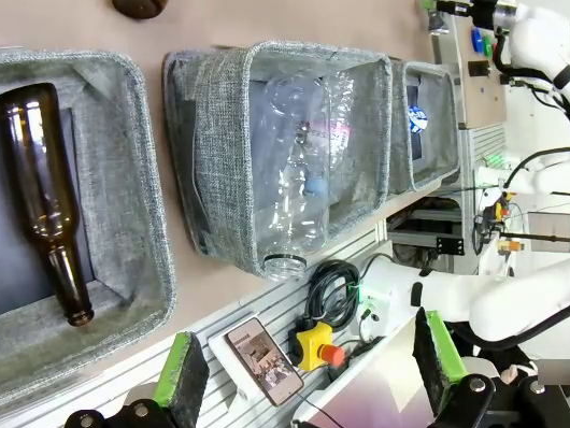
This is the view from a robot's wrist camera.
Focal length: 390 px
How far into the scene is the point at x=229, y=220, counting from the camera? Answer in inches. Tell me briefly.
Around 14.0 inches.
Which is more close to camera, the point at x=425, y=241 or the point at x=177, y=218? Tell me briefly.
The point at x=177, y=218 is closer to the camera.
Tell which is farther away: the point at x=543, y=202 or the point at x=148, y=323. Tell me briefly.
The point at x=543, y=202.
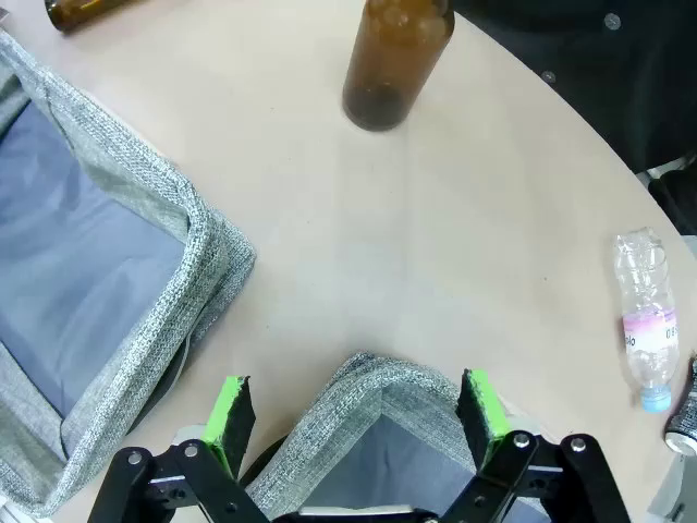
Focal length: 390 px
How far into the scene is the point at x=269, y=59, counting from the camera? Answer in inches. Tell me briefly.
Around 11.4 inches.
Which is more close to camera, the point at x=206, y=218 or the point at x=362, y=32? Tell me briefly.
The point at x=206, y=218 is closer to the camera.
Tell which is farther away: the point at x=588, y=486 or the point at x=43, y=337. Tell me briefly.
The point at x=43, y=337.
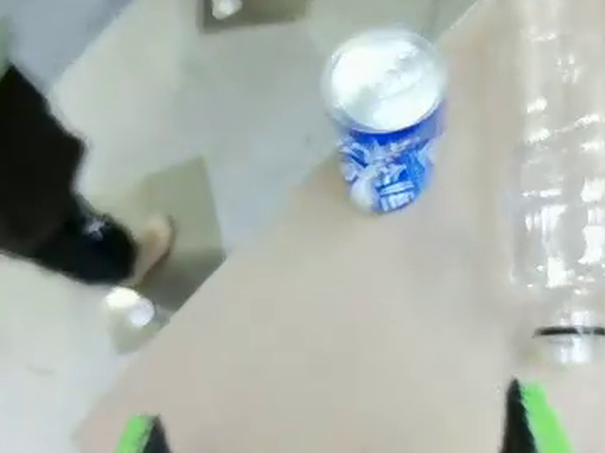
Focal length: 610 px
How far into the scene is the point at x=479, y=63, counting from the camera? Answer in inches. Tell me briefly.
Around 15.7 inches.
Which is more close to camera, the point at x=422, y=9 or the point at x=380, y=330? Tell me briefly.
The point at x=380, y=330 is closer to the camera.
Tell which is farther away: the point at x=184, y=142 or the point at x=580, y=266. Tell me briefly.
The point at x=184, y=142.
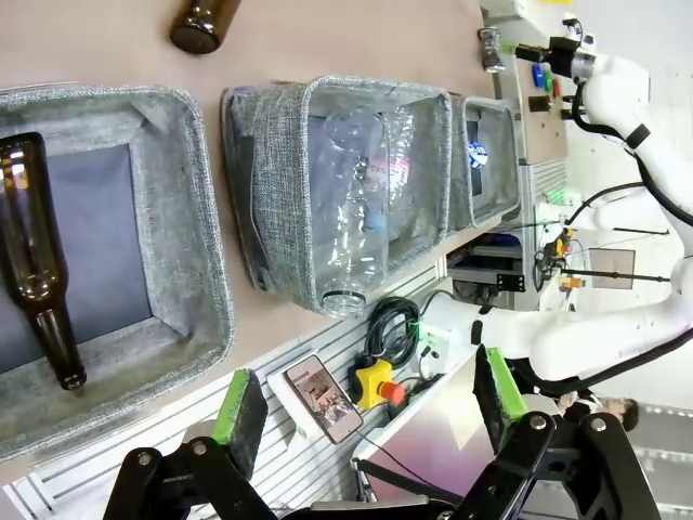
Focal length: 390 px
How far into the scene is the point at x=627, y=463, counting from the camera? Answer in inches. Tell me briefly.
Around 2.7 inches.
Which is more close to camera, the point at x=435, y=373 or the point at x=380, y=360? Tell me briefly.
The point at x=380, y=360 is closer to the camera.
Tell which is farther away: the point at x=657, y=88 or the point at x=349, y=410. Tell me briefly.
The point at x=657, y=88.
